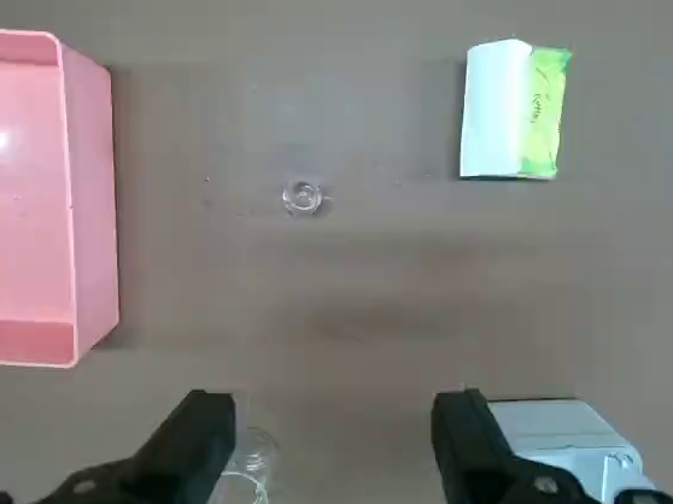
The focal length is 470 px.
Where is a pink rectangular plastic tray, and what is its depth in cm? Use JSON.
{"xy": [92, 200], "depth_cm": 48.2}
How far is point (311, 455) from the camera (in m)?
0.601
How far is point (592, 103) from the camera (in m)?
0.525
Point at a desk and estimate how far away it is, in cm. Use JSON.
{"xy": [375, 309], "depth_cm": 56.7}
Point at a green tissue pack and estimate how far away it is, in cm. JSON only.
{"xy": [516, 111], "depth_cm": 45.6}
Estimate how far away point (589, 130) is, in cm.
53.1
